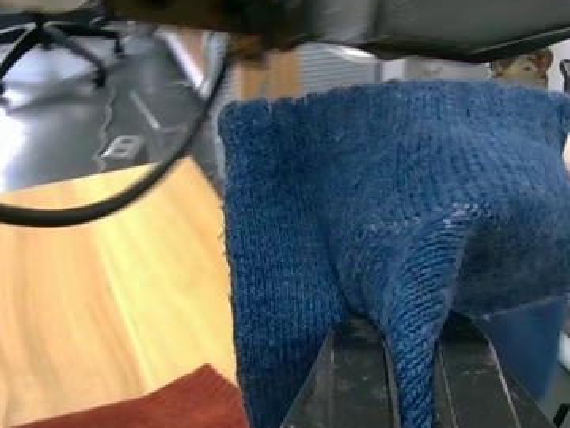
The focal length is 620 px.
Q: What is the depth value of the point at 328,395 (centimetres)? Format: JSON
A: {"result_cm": 6.9}
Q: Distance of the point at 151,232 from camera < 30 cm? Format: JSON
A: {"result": false}
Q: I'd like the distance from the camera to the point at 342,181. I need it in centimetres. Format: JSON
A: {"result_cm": 10.7}
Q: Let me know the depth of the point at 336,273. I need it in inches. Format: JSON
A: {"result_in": 4.0}
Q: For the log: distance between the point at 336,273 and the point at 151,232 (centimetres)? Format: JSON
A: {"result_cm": 39.5}
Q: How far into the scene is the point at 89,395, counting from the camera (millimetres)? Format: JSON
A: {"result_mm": 345}
